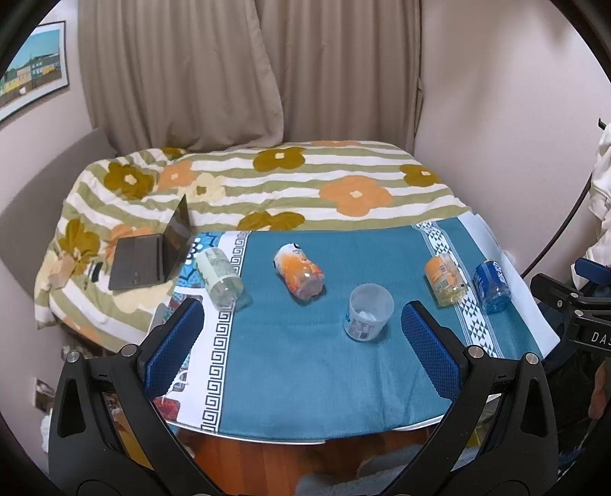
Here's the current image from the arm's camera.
> If the camera faces along -z, as in OpenGL, which would have the smaller z coordinate, the orange-printed bottle located at column 304, row 277 or the laptop?
the laptop
> Which side edge of the image does the laptop manage to be nearer to than the orange-printed bottle located at column 304, row 277, right or left?
left
> To put a marker next to the orange-printed bottle located at column 304, row 277 on the side farthest from the laptop, should it go on the right or left of the orange-printed bottle located at column 304, row 277 in the photo?
right
> With only the camera's flash lighting them and equally reflective surfaces, which should I tell someone will look dimmer, the orange-printed bottle located at column 304, row 277 or the laptop?
the laptop
